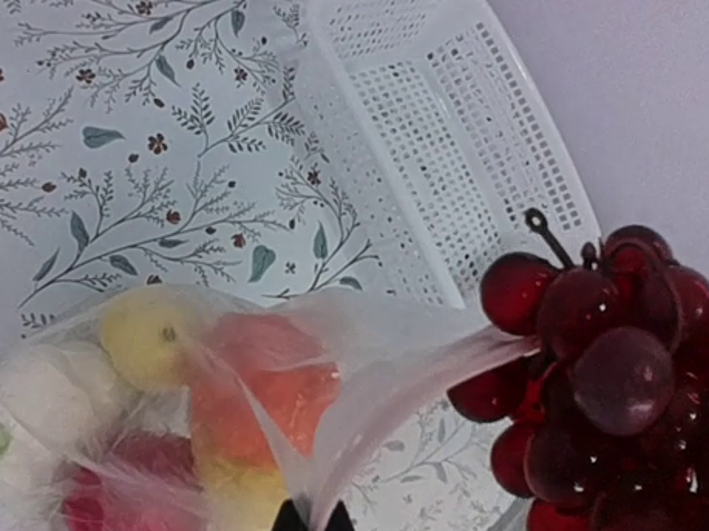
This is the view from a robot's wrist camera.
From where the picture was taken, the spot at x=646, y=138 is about 615 mm away.
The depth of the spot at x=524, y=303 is 113 mm.
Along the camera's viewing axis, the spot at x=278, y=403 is 206 mm out.
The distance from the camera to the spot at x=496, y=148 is 584 mm.
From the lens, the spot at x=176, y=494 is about 218 mm away.
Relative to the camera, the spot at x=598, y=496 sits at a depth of 97 mm.
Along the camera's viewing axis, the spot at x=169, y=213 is 377 mm out.
